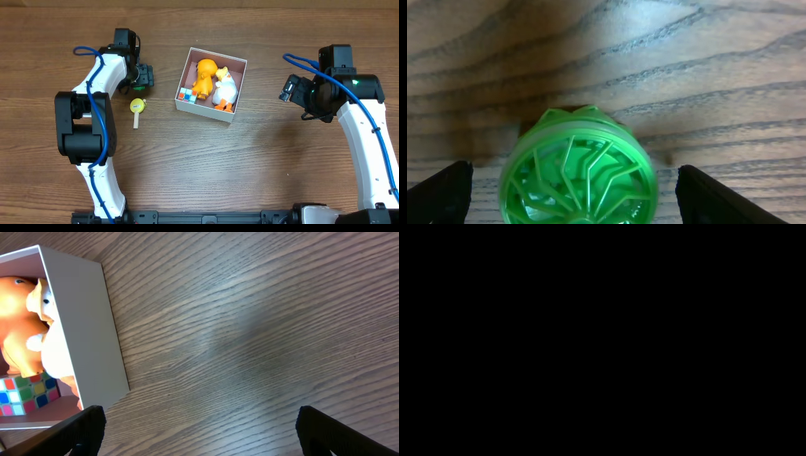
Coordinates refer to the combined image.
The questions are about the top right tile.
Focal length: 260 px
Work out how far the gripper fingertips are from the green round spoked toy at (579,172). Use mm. 18
